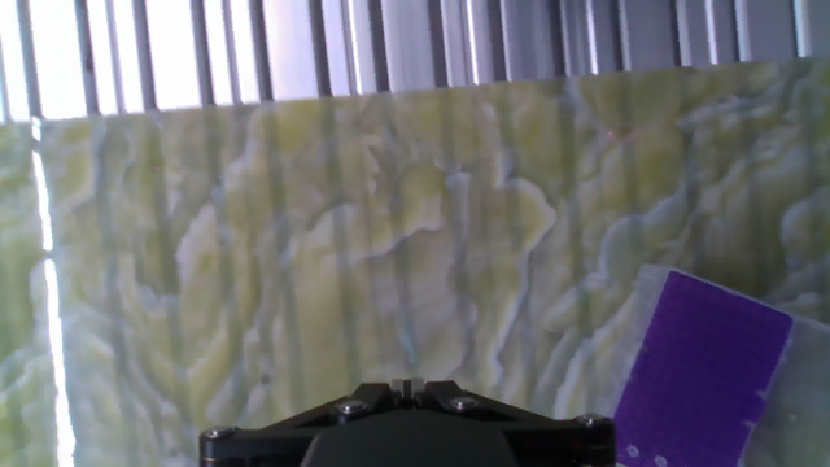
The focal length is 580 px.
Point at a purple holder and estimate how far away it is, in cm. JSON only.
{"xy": [690, 409], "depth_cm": 35.0}
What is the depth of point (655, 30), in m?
0.39
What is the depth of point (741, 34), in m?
0.39
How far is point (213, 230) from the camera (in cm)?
39.9
